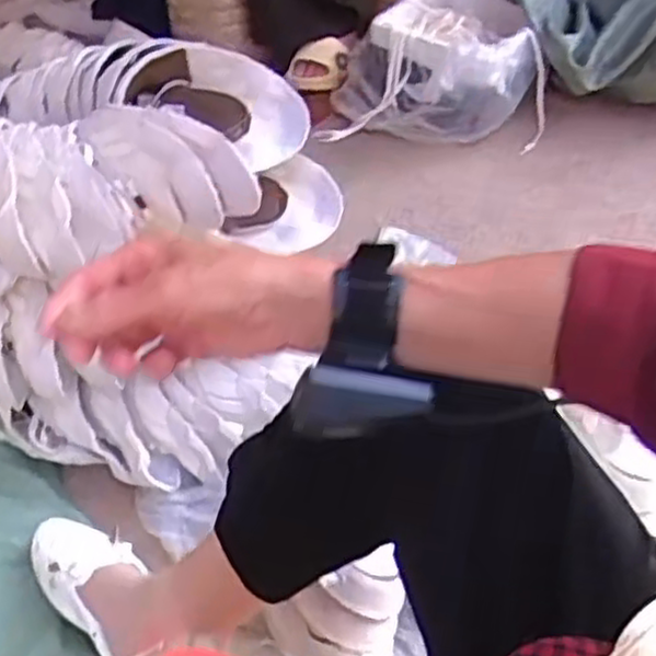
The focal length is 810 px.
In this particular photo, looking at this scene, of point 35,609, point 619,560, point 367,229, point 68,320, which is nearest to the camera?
point 68,320

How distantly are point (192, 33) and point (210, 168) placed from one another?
3.052 feet

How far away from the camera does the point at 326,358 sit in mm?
428

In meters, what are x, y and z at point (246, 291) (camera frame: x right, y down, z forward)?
(-0.041, -0.018, 0.409)

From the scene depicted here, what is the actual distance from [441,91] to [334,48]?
0.295 metres

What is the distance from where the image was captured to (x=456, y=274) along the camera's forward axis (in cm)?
42.2

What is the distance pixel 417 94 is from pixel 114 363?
108.4 centimetres

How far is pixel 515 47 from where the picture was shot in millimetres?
1433

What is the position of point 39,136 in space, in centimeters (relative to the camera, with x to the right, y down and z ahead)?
(-27.2, -18.1, 74.9)

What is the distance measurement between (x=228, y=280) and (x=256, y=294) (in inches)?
0.64

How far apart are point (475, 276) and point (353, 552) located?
0.858 feet

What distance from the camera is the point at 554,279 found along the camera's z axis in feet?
1.417

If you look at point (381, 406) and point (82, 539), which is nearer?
point (381, 406)

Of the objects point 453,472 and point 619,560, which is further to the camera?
point 453,472

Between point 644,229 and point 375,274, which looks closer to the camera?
point 375,274

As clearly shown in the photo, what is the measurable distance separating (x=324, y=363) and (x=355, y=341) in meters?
0.020

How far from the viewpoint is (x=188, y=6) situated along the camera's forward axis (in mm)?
1453

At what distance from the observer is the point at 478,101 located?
138.4 centimetres

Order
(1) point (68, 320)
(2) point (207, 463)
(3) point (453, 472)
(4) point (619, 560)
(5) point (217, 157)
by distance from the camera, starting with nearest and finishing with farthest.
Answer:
(1) point (68, 320) < (4) point (619, 560) < (3) point (453, 472) < (5) point (217, 157) < (2) point (207, 463)

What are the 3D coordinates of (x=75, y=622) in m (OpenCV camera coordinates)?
(-0.234, 0.272, 0.753)

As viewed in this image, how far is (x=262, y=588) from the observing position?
24.51 inches

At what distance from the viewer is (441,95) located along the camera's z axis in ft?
4.427

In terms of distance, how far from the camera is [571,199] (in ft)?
4.495
